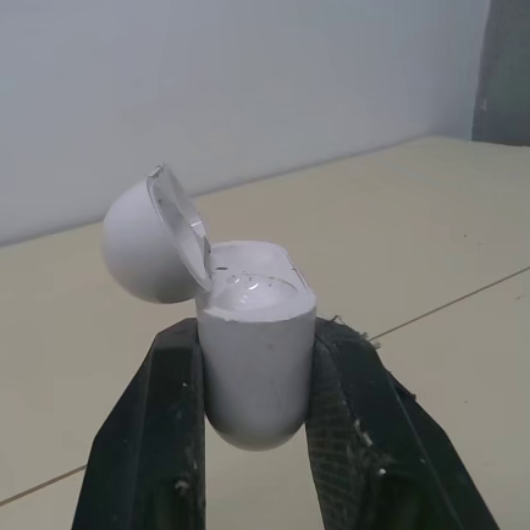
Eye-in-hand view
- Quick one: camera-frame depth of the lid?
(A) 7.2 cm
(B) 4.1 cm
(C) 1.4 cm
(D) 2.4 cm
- A
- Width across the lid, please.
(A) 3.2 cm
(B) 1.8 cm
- B
